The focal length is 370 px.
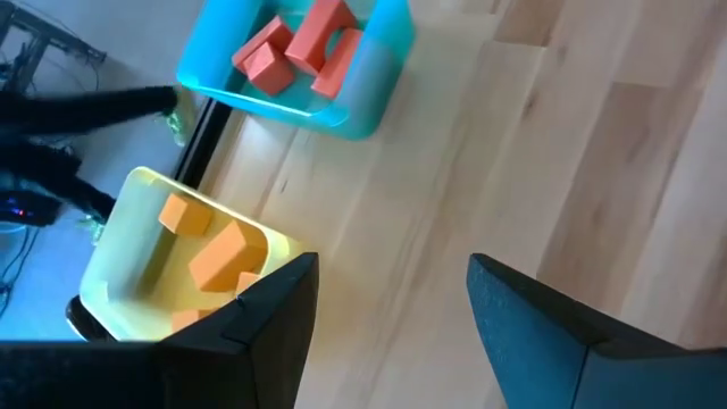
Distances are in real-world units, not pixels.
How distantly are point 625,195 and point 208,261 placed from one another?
292 mm

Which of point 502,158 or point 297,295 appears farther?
point 502,158

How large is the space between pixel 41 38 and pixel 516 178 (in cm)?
340.5

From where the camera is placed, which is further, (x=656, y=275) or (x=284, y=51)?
(x=284, y=51)

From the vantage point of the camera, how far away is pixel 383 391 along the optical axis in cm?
24.1

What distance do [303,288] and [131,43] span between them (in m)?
2.93

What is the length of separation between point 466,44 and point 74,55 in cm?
334.5

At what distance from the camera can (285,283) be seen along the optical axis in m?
0.08

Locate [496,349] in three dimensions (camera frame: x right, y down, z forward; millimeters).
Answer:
(32, 35, 90)

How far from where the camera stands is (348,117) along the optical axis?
25.1cm

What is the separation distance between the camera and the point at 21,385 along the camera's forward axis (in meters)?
0.04

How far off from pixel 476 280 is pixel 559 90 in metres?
0.19

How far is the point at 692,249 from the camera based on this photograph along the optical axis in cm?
18.7

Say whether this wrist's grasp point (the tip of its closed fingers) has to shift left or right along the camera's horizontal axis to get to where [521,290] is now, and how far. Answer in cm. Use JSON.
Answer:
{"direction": "right", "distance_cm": 2.4}

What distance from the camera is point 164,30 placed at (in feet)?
7.27

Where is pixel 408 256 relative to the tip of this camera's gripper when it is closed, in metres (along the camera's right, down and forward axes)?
(0.019, 0.014, 0.146)

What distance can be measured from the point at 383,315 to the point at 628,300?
14.3 centimetres

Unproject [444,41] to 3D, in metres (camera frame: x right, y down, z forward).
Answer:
(0.061, -0.129, 0.283)

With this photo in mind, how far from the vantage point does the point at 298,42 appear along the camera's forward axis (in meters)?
0.31

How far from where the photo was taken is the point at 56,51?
2.69 metres

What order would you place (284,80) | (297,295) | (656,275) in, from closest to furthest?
(297,295)
(656,275)
(284,80)

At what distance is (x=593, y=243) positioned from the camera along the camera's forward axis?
207 millimetres

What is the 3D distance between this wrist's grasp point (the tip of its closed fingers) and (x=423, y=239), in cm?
14.7

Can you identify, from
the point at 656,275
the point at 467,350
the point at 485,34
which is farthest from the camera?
the point at 485,34

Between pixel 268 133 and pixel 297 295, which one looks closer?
pixel 297 295

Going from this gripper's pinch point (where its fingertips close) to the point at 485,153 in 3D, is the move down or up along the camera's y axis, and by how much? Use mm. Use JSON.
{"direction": "up", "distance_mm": 55}

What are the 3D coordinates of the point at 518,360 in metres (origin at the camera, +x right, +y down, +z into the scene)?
(0.033, 0.034, 0.080)
